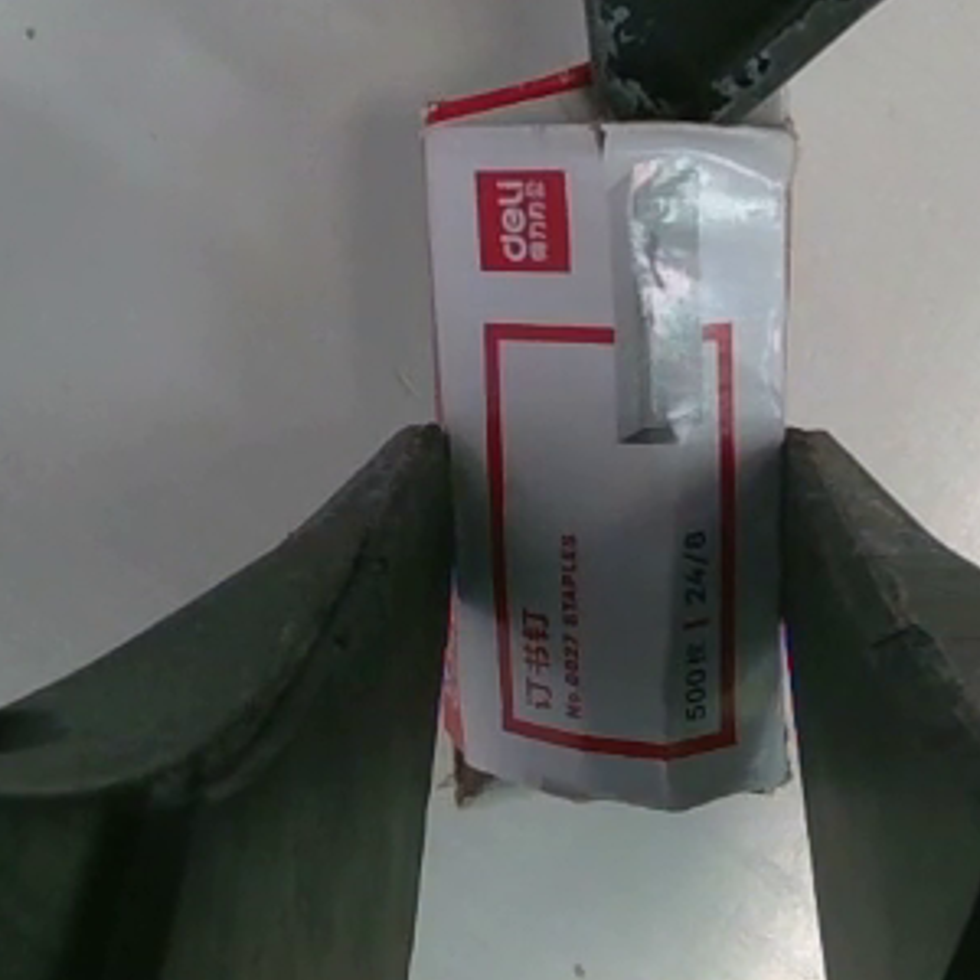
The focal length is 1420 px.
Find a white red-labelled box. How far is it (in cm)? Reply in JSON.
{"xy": [609, 223], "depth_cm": 13.5}
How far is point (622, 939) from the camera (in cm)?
16.5
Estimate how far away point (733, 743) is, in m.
0.14
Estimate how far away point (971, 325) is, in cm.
16.5
